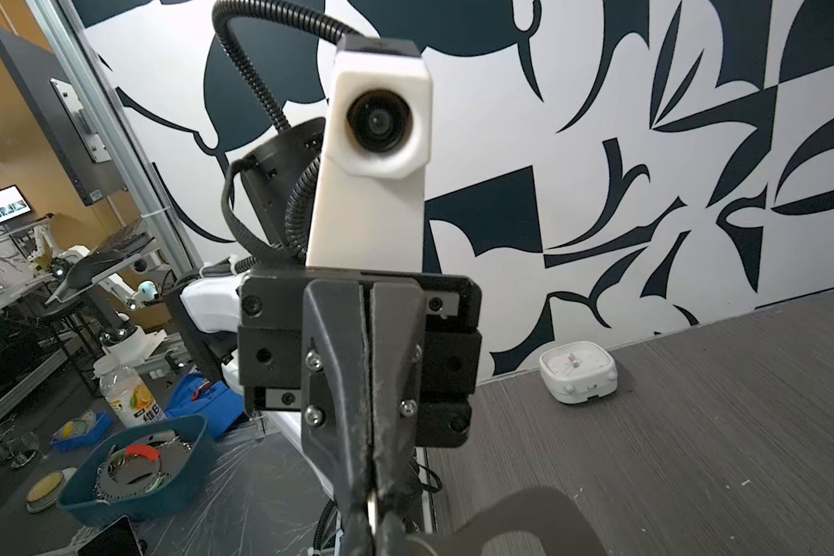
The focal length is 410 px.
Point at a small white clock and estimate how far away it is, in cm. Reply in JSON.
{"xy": [578, 369], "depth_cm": 58.6}
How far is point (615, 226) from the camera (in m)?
0.644
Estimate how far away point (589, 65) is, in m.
0.549
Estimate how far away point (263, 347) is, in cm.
16.9
